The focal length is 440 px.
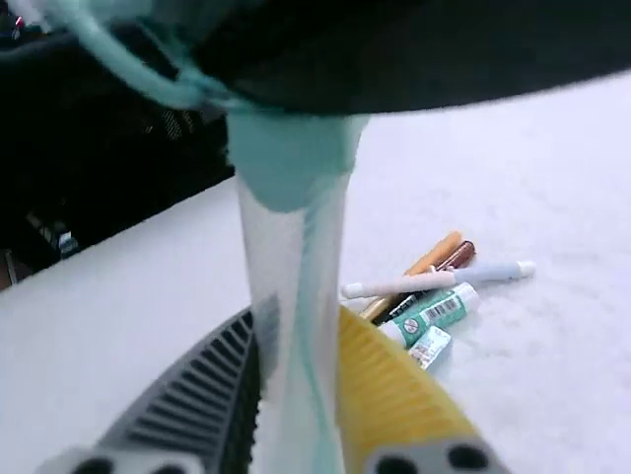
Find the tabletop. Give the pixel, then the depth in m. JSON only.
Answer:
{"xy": [562, 189], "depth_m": 0.373}

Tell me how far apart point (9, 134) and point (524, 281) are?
1.618 feet

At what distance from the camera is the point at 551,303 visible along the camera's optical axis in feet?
0.979

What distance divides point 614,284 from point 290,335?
276 mm

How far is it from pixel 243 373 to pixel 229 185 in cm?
42.6

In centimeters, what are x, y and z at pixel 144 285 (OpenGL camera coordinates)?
(-15.9, -4.6, -41.5)

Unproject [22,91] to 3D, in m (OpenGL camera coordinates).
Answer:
(-0.276, 0.137, -0.420)

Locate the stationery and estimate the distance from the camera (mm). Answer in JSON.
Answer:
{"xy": [429, 297], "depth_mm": 325}

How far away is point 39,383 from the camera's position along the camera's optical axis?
0.354m

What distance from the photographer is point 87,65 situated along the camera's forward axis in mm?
441

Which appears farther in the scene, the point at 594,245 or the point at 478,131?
the point at 478,131

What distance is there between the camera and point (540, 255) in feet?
1.082

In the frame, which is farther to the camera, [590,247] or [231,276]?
[231,276]

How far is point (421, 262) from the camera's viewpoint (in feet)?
1.135

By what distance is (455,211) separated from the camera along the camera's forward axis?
0.386 meters

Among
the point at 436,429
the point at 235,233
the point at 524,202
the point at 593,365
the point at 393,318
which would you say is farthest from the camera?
the point at 235,233

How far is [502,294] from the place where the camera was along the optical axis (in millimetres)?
313

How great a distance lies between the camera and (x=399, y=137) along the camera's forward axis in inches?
19.53

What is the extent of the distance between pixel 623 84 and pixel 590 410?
1.214 ft
